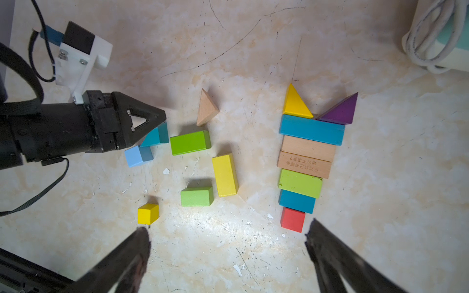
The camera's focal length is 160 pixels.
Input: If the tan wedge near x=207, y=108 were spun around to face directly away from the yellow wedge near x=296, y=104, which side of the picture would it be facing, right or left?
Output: Left
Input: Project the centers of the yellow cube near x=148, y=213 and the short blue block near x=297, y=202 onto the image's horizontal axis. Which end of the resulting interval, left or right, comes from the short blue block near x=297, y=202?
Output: Right
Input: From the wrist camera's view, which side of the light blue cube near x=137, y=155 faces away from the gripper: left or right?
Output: Left
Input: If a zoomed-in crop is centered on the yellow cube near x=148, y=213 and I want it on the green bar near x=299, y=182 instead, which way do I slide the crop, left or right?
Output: Right
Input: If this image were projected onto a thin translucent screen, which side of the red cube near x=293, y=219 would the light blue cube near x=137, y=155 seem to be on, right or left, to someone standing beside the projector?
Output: Left
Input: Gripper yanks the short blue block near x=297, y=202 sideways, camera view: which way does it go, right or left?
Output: Left
